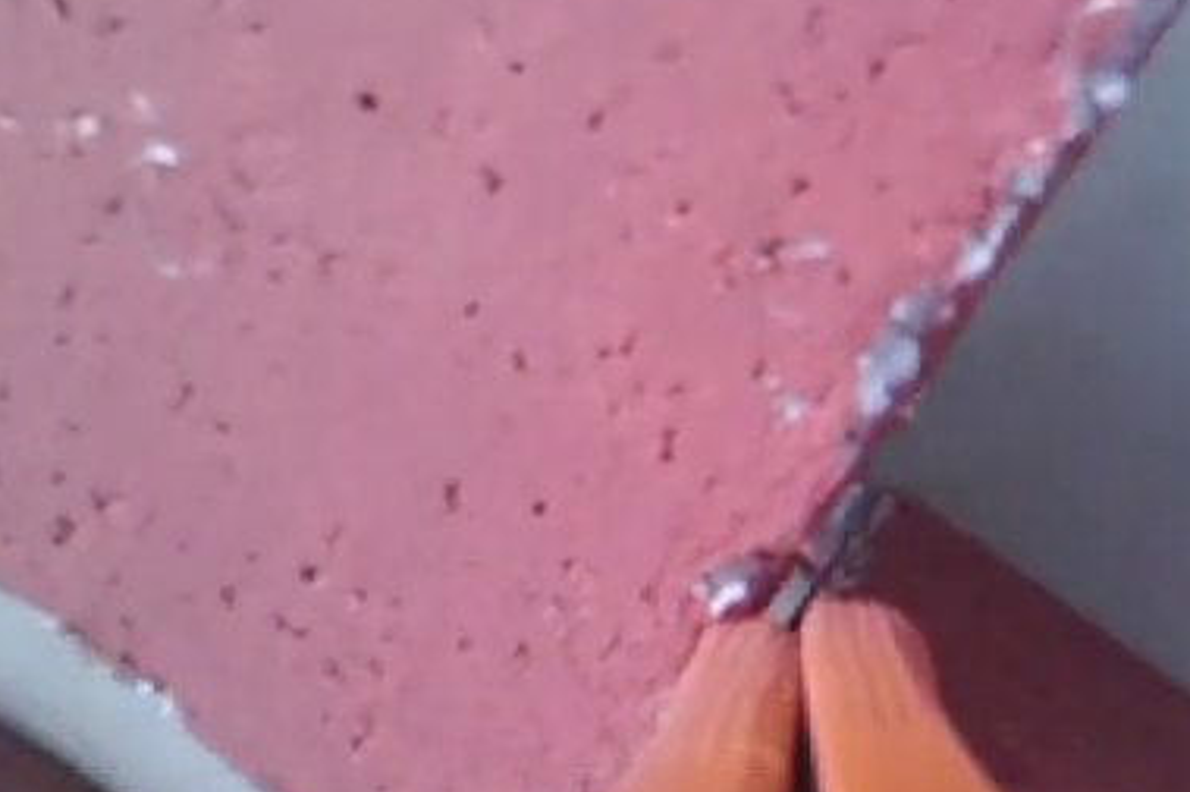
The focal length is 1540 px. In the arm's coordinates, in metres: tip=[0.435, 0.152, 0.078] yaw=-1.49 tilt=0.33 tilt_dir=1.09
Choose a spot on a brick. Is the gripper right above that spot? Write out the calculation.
Brick: pixel (453, 95)
Spot straight below the gripper: (997, 434)
Offset right in the picture ~ -0.034 m
Offset up in the picture ~ 0.047 m
Picture right, in the arm's axes = (cos(yaw), sin(yaw)) = (cos(-1.49), sin(-1.49)) = (0.081, -0.997)
Picture up, in the arm's axes = (-sin(yaw), cos(yaw)) = (0.997, 0.081)
Move = offset right * picture right + offset up * picture up = -0.034 * (0.081, -0.997) + 0.047 * (0.997, 0.081) = (0.044, 0.038) m
New position = tip + move = (0.435, 0.152) + (0.044, 0.038) = (0.479, 0.190) m
Distance to move = sqrt(0.044**2 + 0.038**2) = 0.058 m
Lined up (within 0.02 m)? 0.058 >= 0.02, so no
